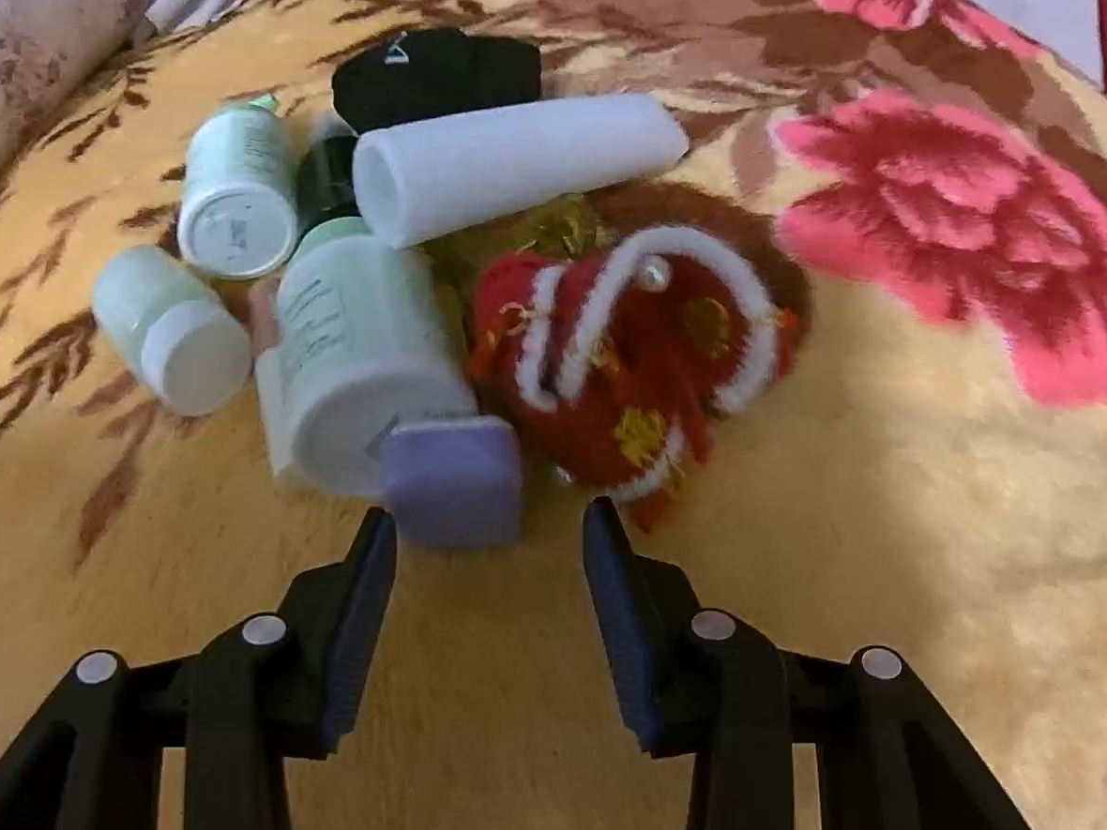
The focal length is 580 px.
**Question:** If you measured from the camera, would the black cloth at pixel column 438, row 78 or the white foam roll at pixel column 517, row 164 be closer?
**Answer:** the white foam roll

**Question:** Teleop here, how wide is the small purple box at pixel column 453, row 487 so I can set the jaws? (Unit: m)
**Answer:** approximately 0.032 metres

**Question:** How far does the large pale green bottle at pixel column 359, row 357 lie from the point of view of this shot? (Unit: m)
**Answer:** approximately 0.125 metres

